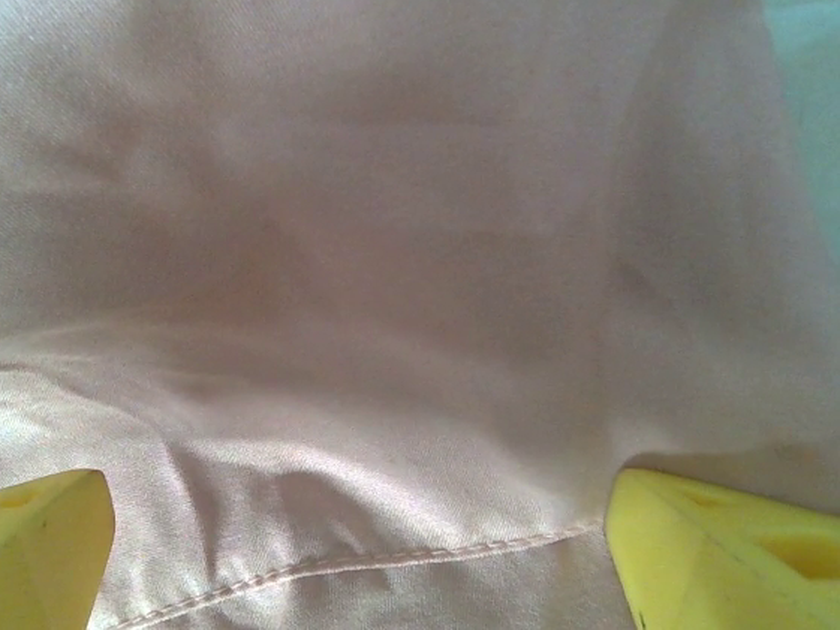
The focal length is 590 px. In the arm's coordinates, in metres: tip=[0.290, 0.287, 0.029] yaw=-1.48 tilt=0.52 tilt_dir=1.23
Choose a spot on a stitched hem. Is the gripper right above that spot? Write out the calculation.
Stitched hem: pixel (376, 563)
Where the gripper would land: (388, 472)
Error right in the picture ≈ -0.002 m
Error up in the picture ≈ -0.018 m
Picture right, in the arm's axes = (cos(yaw), sin(yaw)) = (cos(-1.48), sin(-1.48)) = (0.091, -0.996)
Picture up, in the arm's axes = (-sin(yaw), cos(yaw)) = (0.996, 0.091)
Move = error right × picture right + error up × picture up = -0.002 × (0.091, -0.996) + (-0.018) × (0.996, 0.091) = (-0.018, 0.000) m
Target = tip + move = (0.290, 0.287) + (-0.018, 0.000) = (0.272, 0.287) m
Length of the move = √((-0.018)² + 0.000²) = 0.018 m
Lined up (within 0.02 m)? 0.018 < 0.02, so yes
